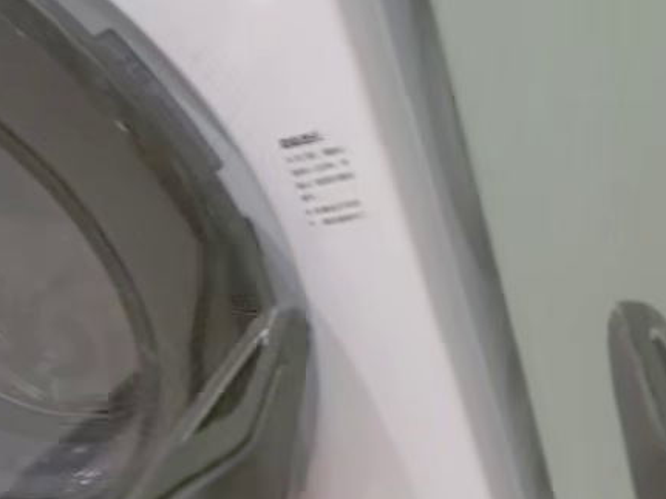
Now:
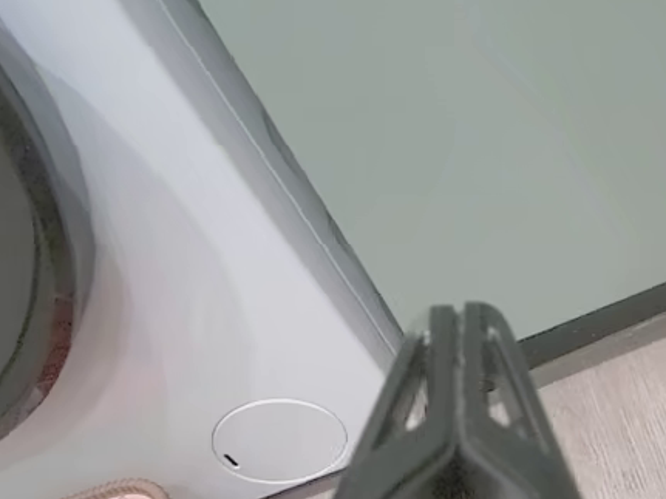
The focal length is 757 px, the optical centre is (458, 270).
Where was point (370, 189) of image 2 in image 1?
out of view
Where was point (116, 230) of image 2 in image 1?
[327, 482]
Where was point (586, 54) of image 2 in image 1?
out of view
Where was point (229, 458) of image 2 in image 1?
out of view
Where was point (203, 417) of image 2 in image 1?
out of view
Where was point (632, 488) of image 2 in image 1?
out of view
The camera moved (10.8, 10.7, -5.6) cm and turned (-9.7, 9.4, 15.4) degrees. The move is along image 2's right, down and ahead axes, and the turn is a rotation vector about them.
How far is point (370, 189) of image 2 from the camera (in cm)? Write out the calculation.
Match in image 1: out of view, so can't triangulate
Estimated depth ≈ 54.7 cm
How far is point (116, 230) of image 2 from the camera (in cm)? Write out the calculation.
Match in image 1: (327, 482)
Lens distortion: small
Without the rotation = (327, 482) rotated by (9.7, -9.4, -15.4) degrees = (248, 399)
Shift in y = 399 - 230 = 169 px
Pixels from centre = 399 - 270 = 129 px
Depth = (focal length · move down - pixels from centre · move ahead) / shift = (757 · 10.7 - 129 · (-5.6)) / 169 = (8099.9 - (-722.4)) / 169 = 8822.3 / 169 = 52.2 cm
